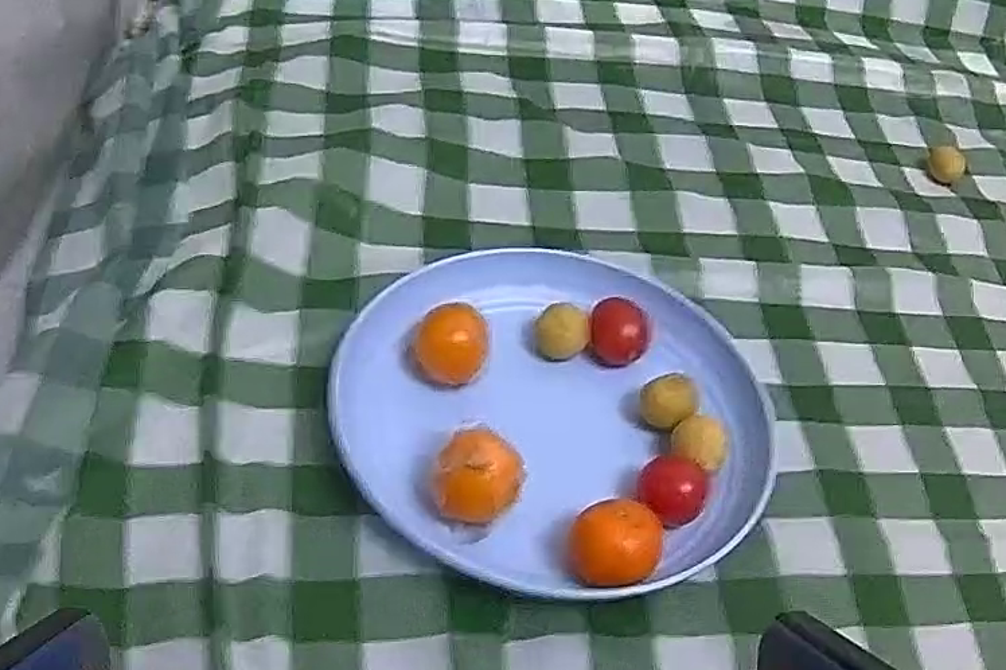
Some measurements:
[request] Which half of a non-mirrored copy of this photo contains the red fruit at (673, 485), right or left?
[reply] Right
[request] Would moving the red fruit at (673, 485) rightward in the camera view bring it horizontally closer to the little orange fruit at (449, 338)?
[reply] No
